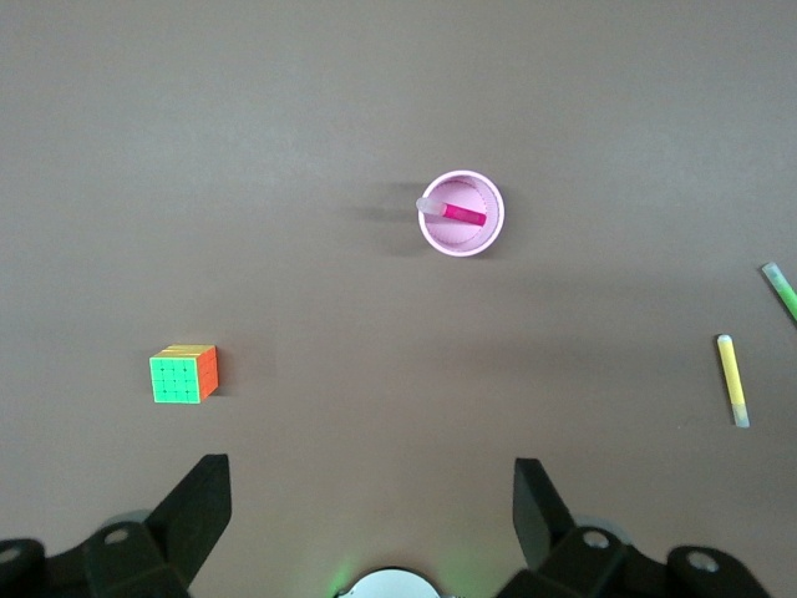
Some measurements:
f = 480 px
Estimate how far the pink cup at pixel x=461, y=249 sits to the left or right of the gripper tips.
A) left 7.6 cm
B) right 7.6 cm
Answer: B) right 7.6 cm
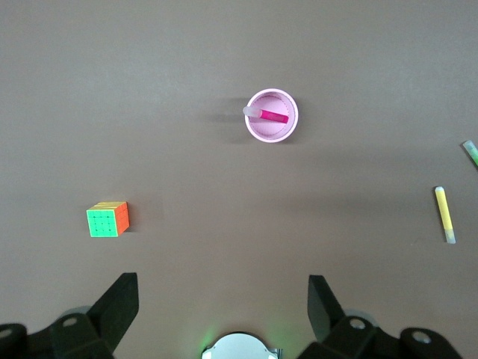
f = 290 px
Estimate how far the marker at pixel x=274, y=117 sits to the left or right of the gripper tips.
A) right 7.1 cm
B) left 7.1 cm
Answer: A) right 7.1 cm
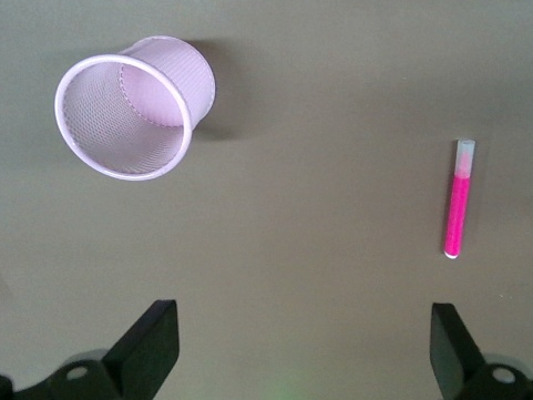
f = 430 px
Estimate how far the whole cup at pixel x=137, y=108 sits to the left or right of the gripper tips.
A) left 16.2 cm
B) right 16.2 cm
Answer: A) left 16.2 cm
